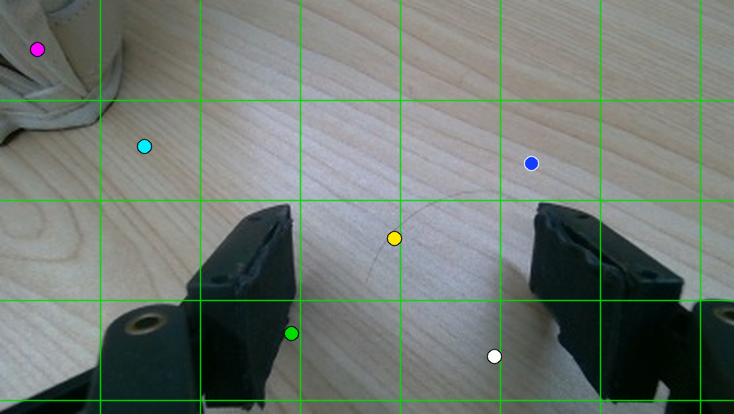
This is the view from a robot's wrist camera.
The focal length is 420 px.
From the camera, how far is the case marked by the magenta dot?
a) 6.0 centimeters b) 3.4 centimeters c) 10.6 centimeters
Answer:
c
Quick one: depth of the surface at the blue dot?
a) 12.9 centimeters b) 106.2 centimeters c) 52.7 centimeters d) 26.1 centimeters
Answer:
a
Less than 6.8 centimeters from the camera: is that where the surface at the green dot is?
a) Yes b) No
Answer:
b
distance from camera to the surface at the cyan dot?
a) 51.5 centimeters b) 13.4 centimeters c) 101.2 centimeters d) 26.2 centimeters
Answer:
b
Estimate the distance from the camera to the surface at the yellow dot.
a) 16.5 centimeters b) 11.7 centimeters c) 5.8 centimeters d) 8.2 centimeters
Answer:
b
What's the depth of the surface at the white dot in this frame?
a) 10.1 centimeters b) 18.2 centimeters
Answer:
a
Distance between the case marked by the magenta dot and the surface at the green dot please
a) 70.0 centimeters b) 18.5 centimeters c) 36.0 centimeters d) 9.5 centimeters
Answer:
d
